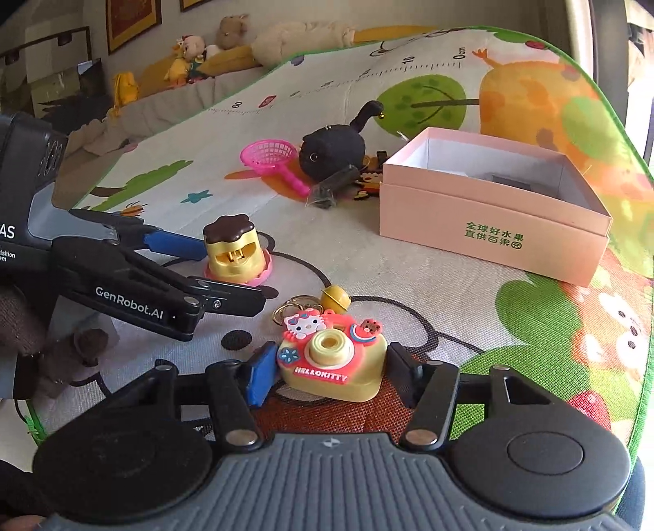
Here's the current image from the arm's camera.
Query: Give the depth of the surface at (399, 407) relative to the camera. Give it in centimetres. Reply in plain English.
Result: That's 14.2 cm.
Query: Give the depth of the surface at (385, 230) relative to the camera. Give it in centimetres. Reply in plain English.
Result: That's 26.7 cm.
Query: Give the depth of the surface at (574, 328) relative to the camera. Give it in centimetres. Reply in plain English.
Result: That's 17.0 cm.
